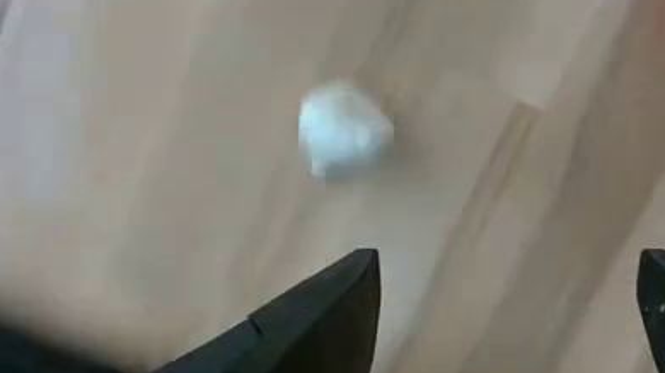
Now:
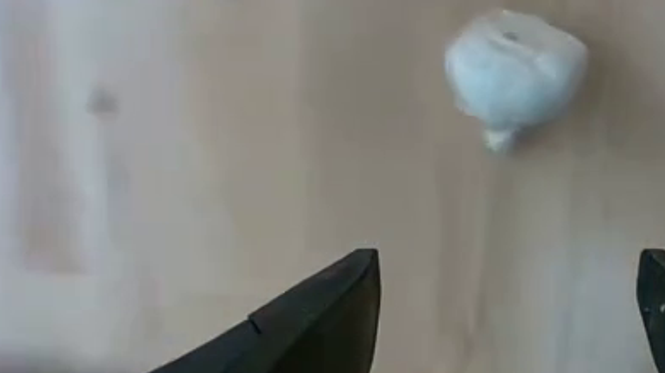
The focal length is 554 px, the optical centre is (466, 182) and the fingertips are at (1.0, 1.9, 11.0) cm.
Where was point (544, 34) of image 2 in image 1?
[369, 112]
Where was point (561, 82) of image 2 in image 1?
[370, 150]
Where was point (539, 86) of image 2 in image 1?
[356, 148]
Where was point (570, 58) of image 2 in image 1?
[379, 131]
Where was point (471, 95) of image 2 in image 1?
[309, 136]
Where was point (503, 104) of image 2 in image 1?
[330, 152]
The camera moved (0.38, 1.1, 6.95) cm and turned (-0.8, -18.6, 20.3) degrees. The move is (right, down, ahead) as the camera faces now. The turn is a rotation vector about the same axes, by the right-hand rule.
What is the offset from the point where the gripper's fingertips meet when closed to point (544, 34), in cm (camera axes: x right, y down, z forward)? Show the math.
Same point in image 1: (369, 112)
Lens distortion: small
Without the rotation = (369, 112) rotated by (0.8, 18.6, -20.3) degrees = (527, 111)
Shift in y = 111 − 34 = 77 px
Pixels from centre = 111 − 182 = -71 px
Depth = (focal length × move down − pixels from centre × move ahead) ÷ shift = (554 × 1.1 − (-71) × 6.95) ÷ 77 = (609.4 − (-493.45)) ÷ 77 = 1102.85 ÷ 77 = 14.3 cm
Right of the camera = (x − centre x) × depth ÷ focal length = (544 − 466) × 14.3 ÷ 554 = 2.0 cm
Down from the camera = (y − centre y) × depth ÷ focal length = (34 − 182) × 14.3 ÷ 554 = -3.8 cm
Offset = (right, down, depth) − fingertips = (2.0, -3.8, 14.3) − (1.0, 1.9, 11.0) = (1.0, -5.7, 3.3) cm
Between the fingers? no
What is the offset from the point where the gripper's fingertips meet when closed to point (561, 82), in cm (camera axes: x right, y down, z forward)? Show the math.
Same point in image 1: (370, 150)
Lens distortion: small
Without the rotation = (370, 150) rotated by (0.8, 18.6, -20.3) degrees = (541, 146)
Shift in y = 146 − 82 = 64 px
Pixels from centre = 146 − 182 = -36 px
Depth = (focal length × move down − pixels from centre × move ahead) ÷ shift = (554 × 1.1 − (-36) × 6.95) ÷ 64 = (609.4 − (-250.2)) ÷ 64 = 859.6 ÷ 64 = 13.4 cm
Right of the camera = (x − centre x) × depth ÷ focal length = (561 − 466) × 13.4 ÷ 554 = 2.3 cm
Down from the camera = (y − centre y) × depth ÷ focal length = (82 − 182) × 13.4 ÷ 554 = -2.4 cm
Offset = (right, down, depth) − fingertips = (2.3, -2.4, 13.4) − (1.0, 1.9, 11.0) = (1.3, -4.3, 2.4) cm
Between the fingers? no
